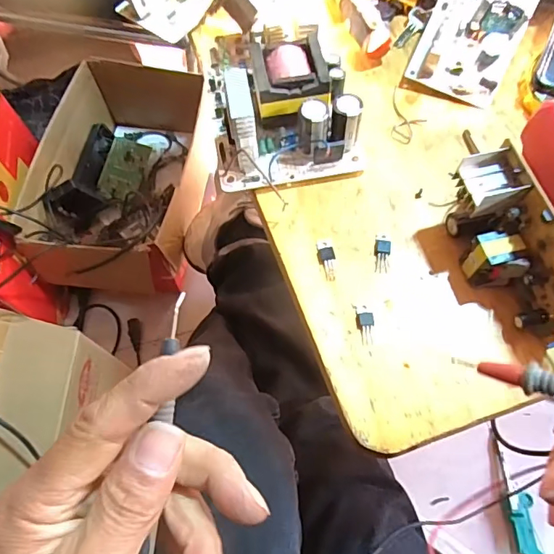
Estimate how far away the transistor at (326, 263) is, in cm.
32.8
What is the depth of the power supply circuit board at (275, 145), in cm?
34.7
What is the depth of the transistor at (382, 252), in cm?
32.7
